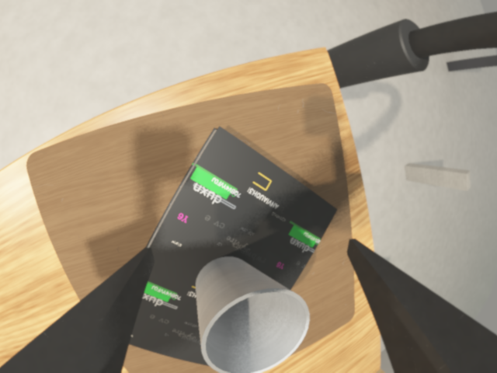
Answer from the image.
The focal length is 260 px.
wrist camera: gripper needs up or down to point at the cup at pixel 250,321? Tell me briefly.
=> Shift down, then it points at the cup at pixel 250,321.
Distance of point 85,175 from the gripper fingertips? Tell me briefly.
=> The fingertips are 0.168 metres from point 85,175.
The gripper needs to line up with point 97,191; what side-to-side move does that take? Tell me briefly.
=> 0.134 metres left to line up with point 97,191.
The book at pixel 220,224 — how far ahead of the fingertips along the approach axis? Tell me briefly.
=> I'd say 0.096 metres.
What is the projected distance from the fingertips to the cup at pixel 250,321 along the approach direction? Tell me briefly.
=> The cup at pixel 250,321 is 0.052 metres ahead.
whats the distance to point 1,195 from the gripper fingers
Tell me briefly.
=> Around 0.243 metres, I'd say.
